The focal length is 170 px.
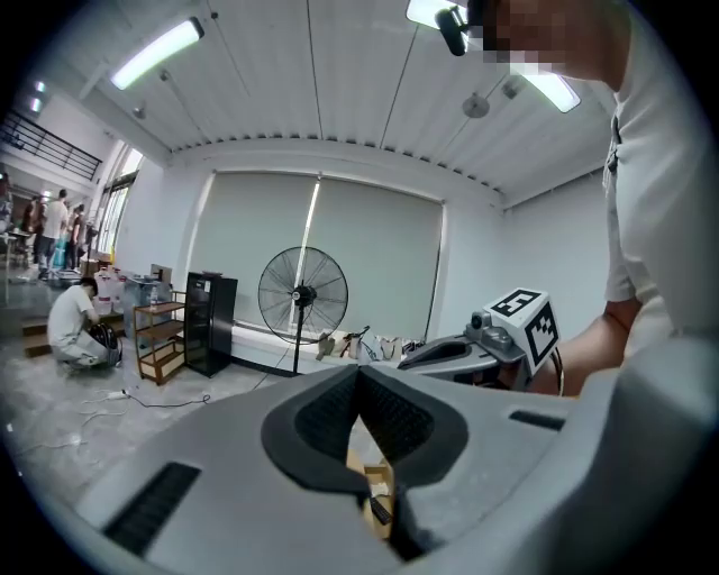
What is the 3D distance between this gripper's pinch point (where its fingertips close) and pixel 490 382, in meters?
0.141

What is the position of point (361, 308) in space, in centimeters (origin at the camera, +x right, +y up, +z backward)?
(6.5, -31.0, -206.1)

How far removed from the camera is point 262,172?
1.996 m

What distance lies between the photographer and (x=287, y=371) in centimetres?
178.7

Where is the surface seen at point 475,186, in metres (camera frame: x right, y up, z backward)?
(1.694, 1.361, -1.920)

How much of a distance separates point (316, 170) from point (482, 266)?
8.367 ft

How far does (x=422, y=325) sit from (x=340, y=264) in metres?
1.319

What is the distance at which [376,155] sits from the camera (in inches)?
71.36

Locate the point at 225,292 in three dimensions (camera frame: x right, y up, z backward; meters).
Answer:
(-1.392, -0.102, -1.554)

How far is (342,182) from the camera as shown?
2082mm

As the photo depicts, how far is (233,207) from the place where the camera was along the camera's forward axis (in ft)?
6.500

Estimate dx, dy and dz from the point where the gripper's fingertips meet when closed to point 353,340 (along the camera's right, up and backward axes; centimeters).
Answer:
(-3.6, -59.6, -173.5)

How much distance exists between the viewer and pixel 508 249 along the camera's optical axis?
6.441 feet

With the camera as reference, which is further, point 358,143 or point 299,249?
point 358,143

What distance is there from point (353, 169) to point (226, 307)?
224.0 centimetres

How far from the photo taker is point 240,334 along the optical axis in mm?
1820

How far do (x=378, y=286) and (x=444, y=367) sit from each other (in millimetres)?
1950

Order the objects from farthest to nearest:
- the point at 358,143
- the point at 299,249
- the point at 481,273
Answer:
the point at 481,273 > the point at 358,143 > the point at 299,249

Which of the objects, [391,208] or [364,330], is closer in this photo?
[364,330]

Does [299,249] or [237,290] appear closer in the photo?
[299,249]

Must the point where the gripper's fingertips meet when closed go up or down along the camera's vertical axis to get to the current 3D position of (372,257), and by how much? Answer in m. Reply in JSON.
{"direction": "up", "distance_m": 0.370}

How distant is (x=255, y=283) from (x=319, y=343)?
1.111 m

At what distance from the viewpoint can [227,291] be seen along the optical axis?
5.218 ft

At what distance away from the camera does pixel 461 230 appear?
197.6 cm

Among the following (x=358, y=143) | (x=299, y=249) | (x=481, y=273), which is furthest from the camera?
(x=481, y=273)

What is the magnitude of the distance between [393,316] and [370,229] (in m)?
1.135

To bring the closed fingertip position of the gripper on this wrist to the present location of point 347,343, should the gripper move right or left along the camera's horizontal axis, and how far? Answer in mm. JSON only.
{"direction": "left", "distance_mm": 100}
